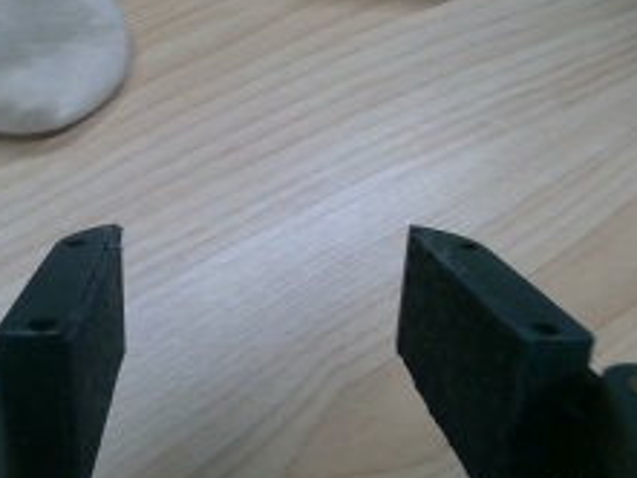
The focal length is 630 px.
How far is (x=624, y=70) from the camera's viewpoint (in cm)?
22.1

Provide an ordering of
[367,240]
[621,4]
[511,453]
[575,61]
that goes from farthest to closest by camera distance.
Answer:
[621,4] → [575,61] → [367,240] → [511,453]

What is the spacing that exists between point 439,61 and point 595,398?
0.504 ft

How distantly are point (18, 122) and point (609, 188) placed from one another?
0.542 ft

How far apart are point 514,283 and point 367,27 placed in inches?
5.78

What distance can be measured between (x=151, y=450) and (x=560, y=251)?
11.6cm

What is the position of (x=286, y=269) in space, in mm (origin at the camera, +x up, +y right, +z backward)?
(-8, -9, -159)

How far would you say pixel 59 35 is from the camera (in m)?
0.17

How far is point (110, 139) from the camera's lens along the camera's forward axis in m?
0.17

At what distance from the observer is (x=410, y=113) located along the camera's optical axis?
19.5 centimetres

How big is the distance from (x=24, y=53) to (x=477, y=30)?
14.6 cm

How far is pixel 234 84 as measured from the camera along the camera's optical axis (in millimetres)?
189

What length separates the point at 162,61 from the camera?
19.0 cm

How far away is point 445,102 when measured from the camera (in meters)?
0.20

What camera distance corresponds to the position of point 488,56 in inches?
8.45

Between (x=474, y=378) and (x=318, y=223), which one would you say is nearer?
(x=474, y=378)

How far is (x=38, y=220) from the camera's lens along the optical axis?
0.500ft

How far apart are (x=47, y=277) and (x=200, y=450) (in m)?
0.07

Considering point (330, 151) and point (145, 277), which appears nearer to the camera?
point (145, 277)

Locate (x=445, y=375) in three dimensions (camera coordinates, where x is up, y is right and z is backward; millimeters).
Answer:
(-20, 18, -94)

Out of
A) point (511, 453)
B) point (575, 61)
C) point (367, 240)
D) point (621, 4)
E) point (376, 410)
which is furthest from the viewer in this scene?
point (621, 4)

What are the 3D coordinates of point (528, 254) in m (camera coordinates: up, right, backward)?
(-0.004, 0.053, -0.175)

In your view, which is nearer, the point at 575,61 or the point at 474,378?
the point at 474,378
